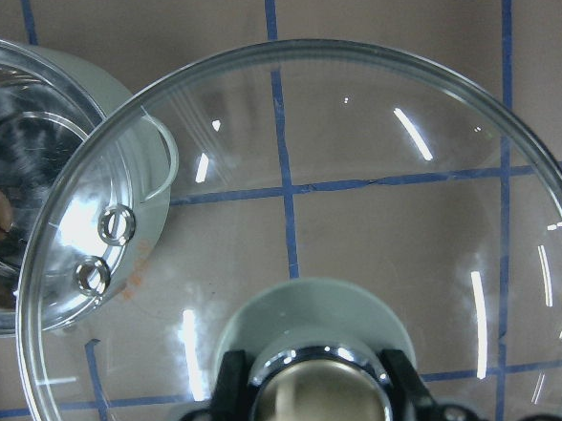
1. Point 301,135 closer than 1000 millimetres to the lens?
yes
2. Next, the distance between point 506,97 and point 32,135. (in mm)
Around 476 millimetres.
3. the camera and point 520,63 more than 1000 millimetres apart?
no
